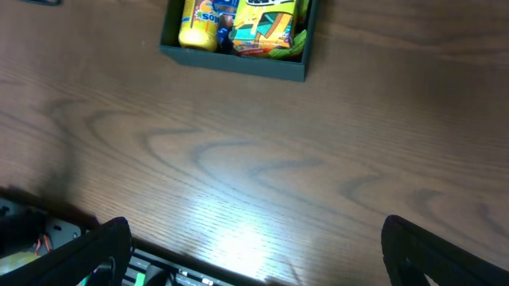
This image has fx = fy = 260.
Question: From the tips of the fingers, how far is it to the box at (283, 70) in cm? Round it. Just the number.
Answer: 29

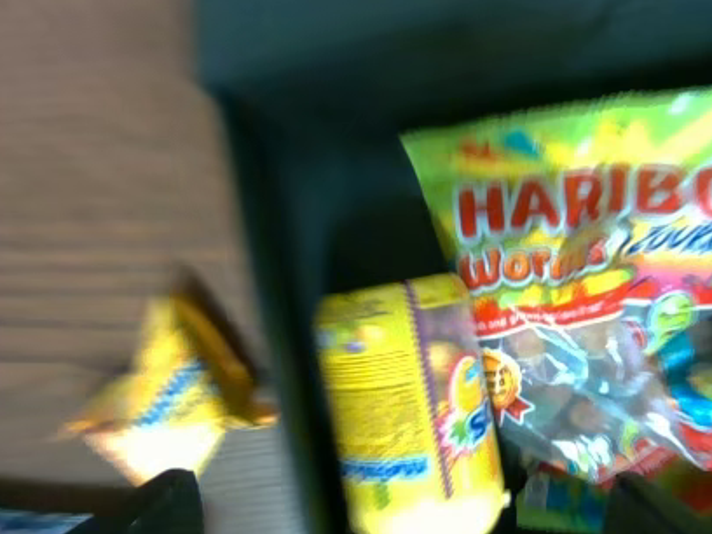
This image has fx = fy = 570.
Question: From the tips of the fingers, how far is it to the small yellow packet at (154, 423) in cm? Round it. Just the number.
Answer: 14

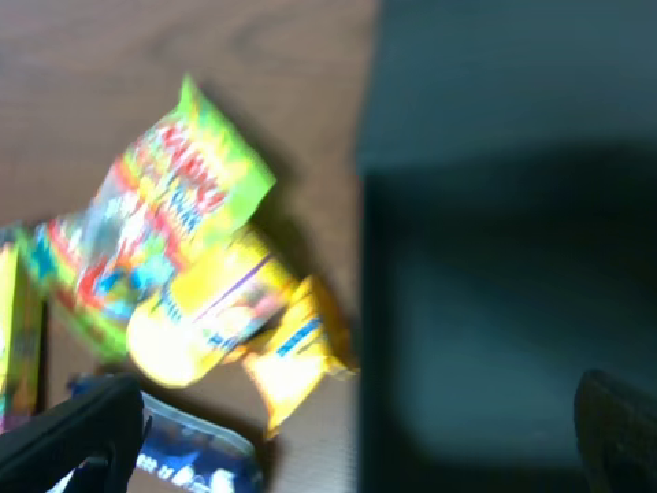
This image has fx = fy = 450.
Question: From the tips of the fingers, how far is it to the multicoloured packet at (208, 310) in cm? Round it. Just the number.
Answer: 17

